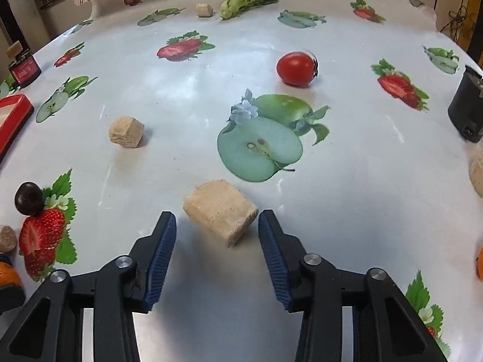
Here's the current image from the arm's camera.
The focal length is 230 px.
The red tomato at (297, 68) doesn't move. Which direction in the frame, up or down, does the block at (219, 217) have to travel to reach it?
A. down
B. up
B

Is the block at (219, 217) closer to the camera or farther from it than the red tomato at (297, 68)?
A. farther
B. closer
B

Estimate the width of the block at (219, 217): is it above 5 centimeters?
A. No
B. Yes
A

